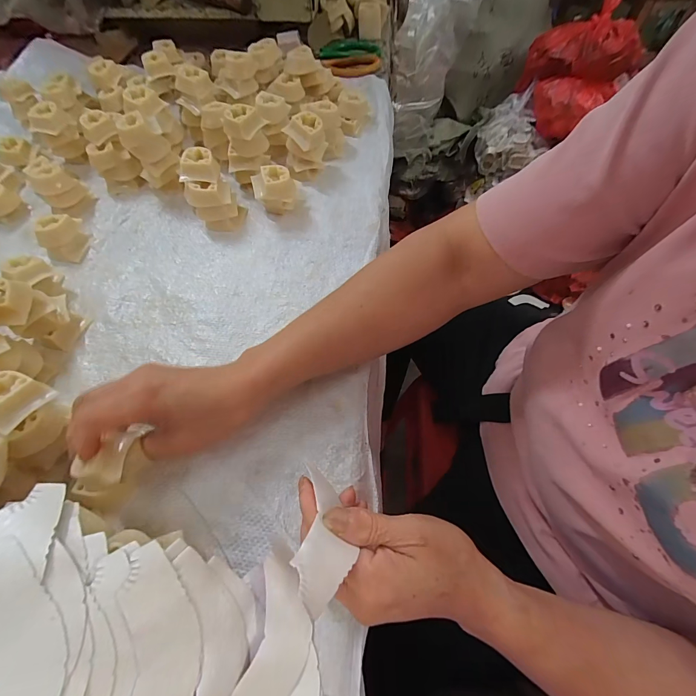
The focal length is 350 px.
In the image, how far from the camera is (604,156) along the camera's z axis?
0.645 feet

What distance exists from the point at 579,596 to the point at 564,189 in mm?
331

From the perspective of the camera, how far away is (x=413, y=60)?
102.8 cm

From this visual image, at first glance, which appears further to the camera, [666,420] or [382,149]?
[382,149]

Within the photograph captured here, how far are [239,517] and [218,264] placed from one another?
0.838 ft

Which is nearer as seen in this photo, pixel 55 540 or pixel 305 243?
pixel 55 540

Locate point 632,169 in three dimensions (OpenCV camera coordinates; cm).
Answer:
(15.3, -9.6, 19.0)

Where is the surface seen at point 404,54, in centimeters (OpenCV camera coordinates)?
(16.3, -84.3, 101.5)

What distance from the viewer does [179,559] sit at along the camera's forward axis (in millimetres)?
204

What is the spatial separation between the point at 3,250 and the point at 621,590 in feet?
2.221

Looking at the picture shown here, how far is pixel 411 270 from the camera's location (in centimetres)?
26.6

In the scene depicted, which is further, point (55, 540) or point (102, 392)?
point (102, 392)

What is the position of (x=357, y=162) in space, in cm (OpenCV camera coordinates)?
(1.3, -24.2, 46.0)

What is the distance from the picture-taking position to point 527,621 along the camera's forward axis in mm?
198

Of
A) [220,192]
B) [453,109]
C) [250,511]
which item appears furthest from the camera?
[453,109]

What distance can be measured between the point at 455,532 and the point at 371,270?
0.187m

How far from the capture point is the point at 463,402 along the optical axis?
0.482 meters

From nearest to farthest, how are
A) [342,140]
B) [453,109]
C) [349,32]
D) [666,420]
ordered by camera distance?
[666,420], [342,140], [349,32], [453,109]

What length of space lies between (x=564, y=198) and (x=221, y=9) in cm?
67.8

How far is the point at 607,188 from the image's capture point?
19.9 centimetres

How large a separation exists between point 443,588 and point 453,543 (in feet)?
0.081

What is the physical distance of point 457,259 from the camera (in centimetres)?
26.7

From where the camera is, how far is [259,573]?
23.8 cm
